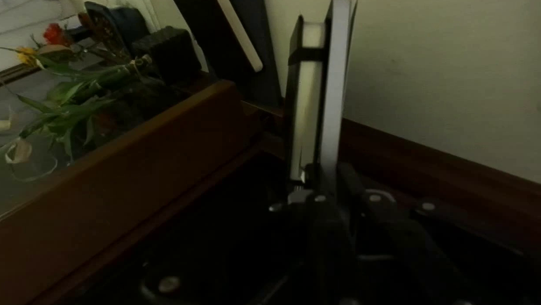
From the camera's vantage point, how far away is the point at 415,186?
30.7 cm

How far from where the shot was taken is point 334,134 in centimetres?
16.4

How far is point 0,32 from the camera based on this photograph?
30.37 inches

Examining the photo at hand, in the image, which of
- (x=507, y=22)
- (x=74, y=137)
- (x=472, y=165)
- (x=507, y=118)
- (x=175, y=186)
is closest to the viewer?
(x=507, y=22)

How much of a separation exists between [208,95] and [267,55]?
0.083 m

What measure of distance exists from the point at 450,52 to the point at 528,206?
12.9 cm

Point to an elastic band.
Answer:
(310, 54)

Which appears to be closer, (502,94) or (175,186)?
(502,94)

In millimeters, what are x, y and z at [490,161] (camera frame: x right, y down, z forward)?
(176, 7, 256)

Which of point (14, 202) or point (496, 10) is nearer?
point (496, 10)

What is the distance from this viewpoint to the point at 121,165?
0.330m

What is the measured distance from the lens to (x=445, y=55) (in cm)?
23.7

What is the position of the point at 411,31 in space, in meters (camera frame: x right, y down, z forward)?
(0.108, -0.092, 0.246)

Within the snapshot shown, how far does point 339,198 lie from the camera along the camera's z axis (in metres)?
0.154

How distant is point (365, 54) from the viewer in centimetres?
28.7

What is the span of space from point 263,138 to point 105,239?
0.743ft

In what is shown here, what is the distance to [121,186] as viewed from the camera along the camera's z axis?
0.340 metres

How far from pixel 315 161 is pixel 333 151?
0.014 metres
